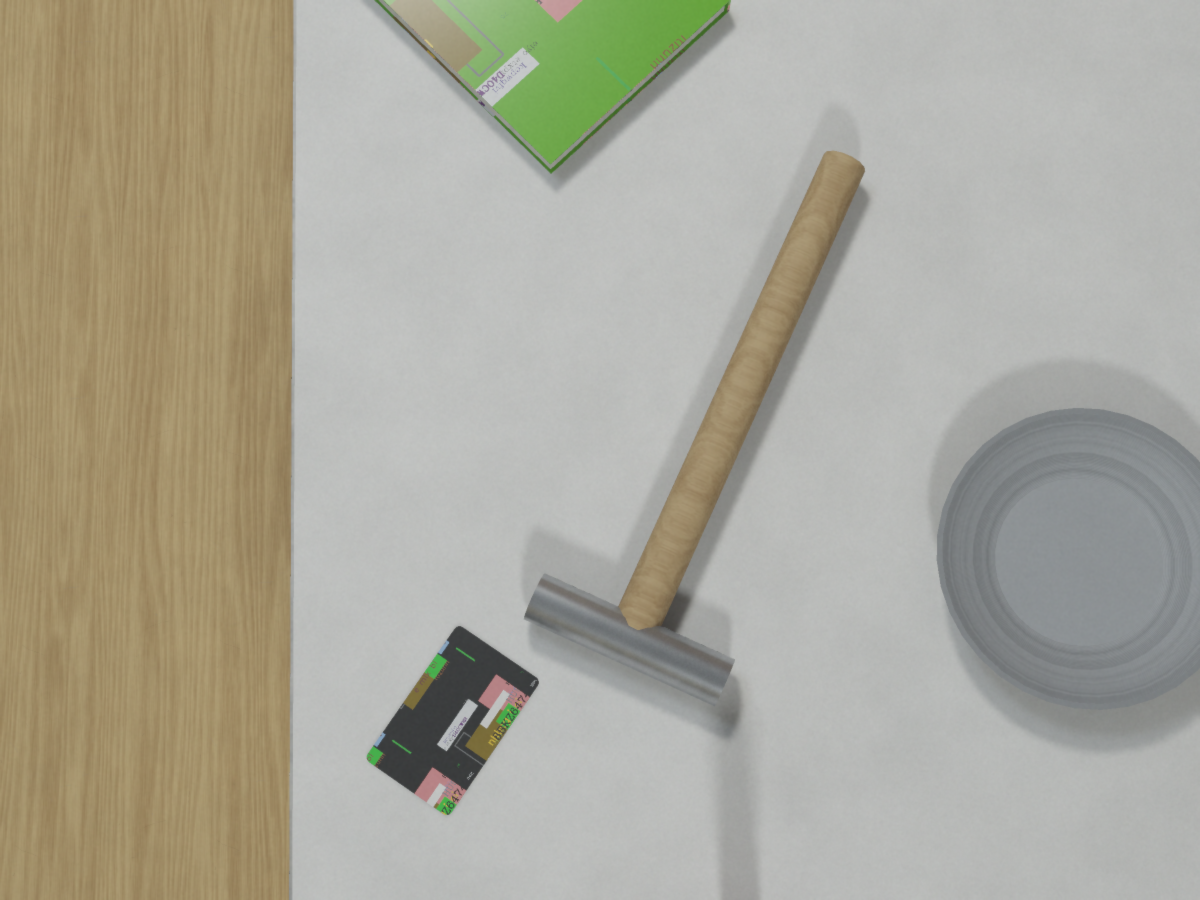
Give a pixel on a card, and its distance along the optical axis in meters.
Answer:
[452, 720], 0.968 meters

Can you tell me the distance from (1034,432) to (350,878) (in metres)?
0.431

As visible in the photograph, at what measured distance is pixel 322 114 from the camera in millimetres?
1038

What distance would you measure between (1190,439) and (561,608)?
35.7 centimetres

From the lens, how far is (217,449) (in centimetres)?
174.3

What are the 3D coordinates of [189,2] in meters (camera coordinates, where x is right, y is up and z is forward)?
(-0.411, 0.448, 1.836)

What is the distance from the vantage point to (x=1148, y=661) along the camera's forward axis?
963 mm

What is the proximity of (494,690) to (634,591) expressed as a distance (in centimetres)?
9.2

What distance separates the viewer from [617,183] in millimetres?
1030

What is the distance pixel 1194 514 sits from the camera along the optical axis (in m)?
0.978

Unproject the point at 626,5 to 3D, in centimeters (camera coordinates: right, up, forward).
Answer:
(1.5, 25.1, 103.5)

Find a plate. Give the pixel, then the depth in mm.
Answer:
(1077,558), 984 mm

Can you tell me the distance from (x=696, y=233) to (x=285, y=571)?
812mm

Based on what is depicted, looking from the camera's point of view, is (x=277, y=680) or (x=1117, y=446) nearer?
(x=1117, y=446)

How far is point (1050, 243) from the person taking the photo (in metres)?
1.024

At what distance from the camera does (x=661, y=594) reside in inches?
37.76

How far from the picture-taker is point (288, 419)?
1.749 metres

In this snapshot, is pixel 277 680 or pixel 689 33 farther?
pixel 277 680

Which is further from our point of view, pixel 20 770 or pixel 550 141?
pixel 20 770
